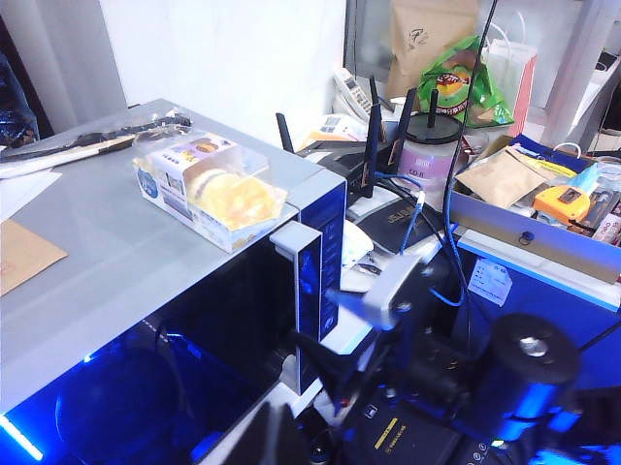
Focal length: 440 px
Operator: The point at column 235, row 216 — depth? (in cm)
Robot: about 35.9 centimeters
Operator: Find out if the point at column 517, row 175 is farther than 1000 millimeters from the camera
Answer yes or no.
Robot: no
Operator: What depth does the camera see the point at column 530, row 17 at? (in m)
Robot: about 0.961 meters
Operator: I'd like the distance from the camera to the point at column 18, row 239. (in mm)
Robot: about 370 millimeters
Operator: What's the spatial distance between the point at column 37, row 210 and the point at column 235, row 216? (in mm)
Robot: about 193 millimeters
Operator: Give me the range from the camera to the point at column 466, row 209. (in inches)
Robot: about 32.1 inches
